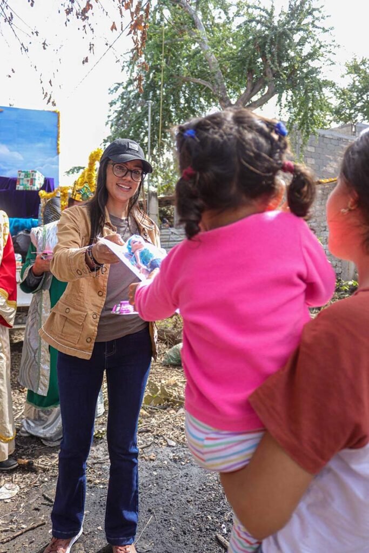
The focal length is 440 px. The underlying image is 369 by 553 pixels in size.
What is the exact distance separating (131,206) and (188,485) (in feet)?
6.16

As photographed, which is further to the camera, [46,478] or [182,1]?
[182,1]

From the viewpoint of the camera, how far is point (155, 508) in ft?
8.86

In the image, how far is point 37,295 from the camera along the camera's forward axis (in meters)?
3.84

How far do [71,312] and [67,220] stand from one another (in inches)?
18.8

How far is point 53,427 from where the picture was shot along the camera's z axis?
3787mm

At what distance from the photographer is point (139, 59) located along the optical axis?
12.2 feet

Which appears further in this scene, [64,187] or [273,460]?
[64,187]

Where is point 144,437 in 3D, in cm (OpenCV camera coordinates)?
(-34, 136, 376)

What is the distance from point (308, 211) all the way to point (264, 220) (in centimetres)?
13

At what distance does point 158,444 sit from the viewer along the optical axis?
362 cm

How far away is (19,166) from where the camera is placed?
28.4ft

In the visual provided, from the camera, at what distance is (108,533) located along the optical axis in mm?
2246

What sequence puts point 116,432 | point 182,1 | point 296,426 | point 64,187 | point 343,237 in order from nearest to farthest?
point 296,426 < point 343,237 < point 116,432 < point 64,187 < point 182,1

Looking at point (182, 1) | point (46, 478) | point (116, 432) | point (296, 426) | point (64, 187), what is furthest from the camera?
point (182, 1)

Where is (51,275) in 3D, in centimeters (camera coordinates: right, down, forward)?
(-112, -1, 373)

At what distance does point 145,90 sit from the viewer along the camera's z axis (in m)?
17.8

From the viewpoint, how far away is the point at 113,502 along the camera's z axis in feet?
7.29

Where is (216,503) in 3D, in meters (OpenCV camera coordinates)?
(0.19, 1.38, 2.70)

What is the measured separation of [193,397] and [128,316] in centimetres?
121

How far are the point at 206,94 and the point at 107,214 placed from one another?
671 inches

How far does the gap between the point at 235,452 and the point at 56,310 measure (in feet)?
4.86

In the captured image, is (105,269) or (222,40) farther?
(222,40)
